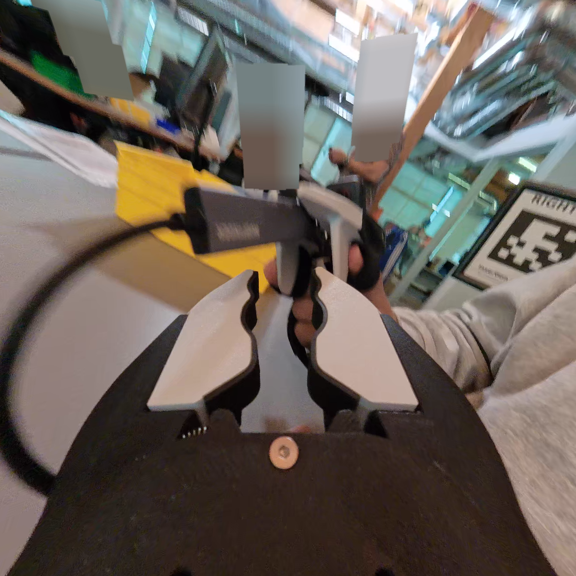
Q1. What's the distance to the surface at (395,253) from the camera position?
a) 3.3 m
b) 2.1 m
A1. b

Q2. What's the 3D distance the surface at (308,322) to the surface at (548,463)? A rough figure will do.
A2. 0.2 m.

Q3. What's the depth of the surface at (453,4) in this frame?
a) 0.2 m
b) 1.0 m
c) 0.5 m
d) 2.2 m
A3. d

